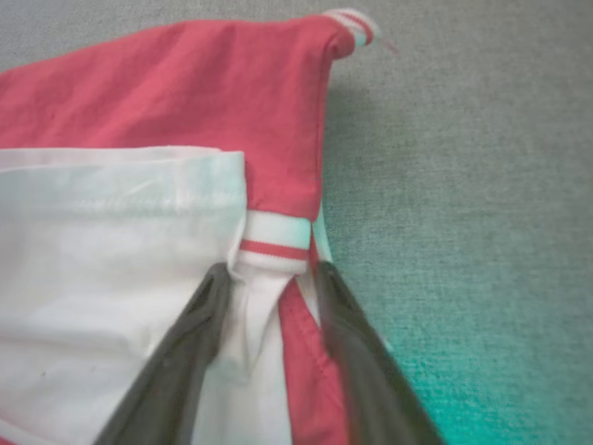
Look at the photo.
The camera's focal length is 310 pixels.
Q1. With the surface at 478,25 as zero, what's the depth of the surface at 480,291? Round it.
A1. Roughly -4 cm.

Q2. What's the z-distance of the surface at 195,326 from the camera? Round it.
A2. Roughly 8 cm.

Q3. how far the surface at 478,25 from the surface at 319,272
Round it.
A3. Roughly 13 cm.

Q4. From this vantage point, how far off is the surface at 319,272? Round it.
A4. Roughly 9 cm.

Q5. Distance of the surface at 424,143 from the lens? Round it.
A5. Roughly 11 cm.

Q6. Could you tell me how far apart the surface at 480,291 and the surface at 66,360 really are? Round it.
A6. Roughly 13 cm.

